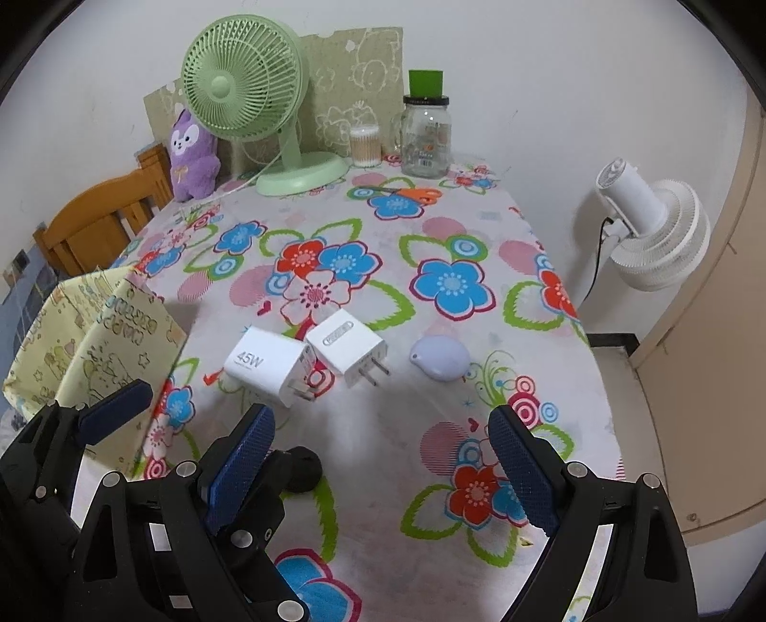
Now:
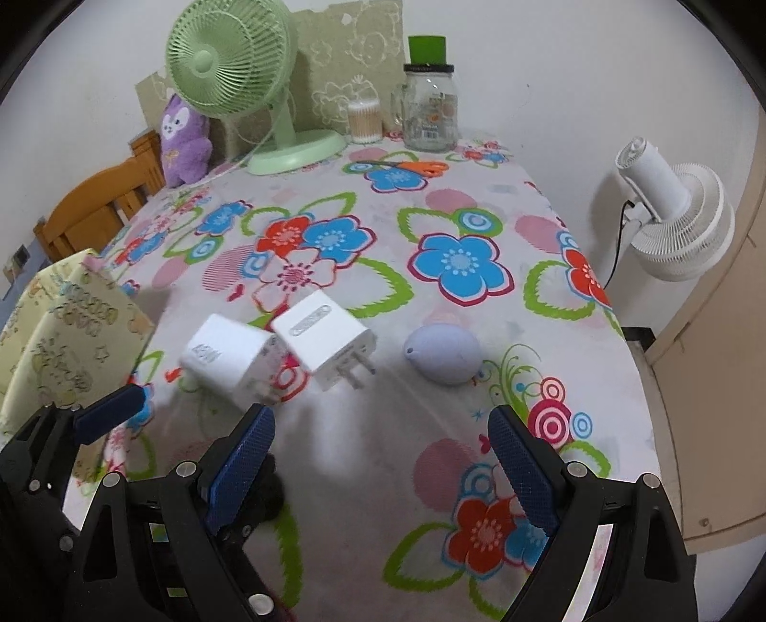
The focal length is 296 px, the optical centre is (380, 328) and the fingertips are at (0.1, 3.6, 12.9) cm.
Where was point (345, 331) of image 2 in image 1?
[366, 342]
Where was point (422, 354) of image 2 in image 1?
[424, 359]
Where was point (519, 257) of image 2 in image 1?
[501, 279]
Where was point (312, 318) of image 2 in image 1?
[339, 331]
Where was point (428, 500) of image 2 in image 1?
[432, 468]
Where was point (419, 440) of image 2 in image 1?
[423, 424]
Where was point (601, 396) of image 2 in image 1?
[567, 391]
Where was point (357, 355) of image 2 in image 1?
[375, 360]
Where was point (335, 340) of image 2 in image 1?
[358, 349]
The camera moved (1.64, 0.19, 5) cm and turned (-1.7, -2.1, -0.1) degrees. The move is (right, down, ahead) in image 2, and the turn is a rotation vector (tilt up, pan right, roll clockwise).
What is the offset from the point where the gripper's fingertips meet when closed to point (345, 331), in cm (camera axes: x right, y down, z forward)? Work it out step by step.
In image 1: (366, 342)
Lens distortion: small
Without the rotation = (366, 342) rotated by (1.7, 2.1, 0.1) degrees = (377, 333)
Parallax in x = 377 − 345 = 32 px
Pixels from centre = 377 − 380 = -3 px
Depth = (focal length × move right − pixels from centre × move ahead) ÷ parallax = (296 × 1.64 − (-3) × 5) ÷ 32 = (485.44 − (-15)) ÷ 32 = 500.44 ÷ 32 = 15.6 cm
Right of the camera = (x − centre x) × depth ÷ focal length = (345 − 380) × 15.6 ÷ 296 = -1.8 cm
Down from the camera = (y − centre y) × depth ÷ focal length = (331 − 328) × 15.6 ÷ 296 = 0.2 cm
From the fingertips = (right, down, depth) − fingertips = (-1.8, 0.2, 15.6) − (0.1, 3.6, 12.9) = (-1.9, -3.4, 2.7) cm
Would the fingertips close on that exact spot? no
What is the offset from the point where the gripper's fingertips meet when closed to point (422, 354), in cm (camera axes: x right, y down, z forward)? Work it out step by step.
In image 1: (424, 359)
Lens distortion: too large to triangulate
Depth ≈ 16.2 cm
Right of the camera = (x − centre x) × depth ÷ focal length = (422 − 380) × 16.2 ÷ 296 = 2.3 cm
Down from the camera = (y − centre y) × depth ÷ focal length = (354 − 328) × 16.2 ÷ 296 = 1.4 cm
From the fingertips = (right, down, depth) − fingertips = (2.3, 1.4, 16.2) − (0.1, 3.6, 12.9) = (2.2, -2.2, 3.3) cm
Would the fingertips close on that exact spot? no
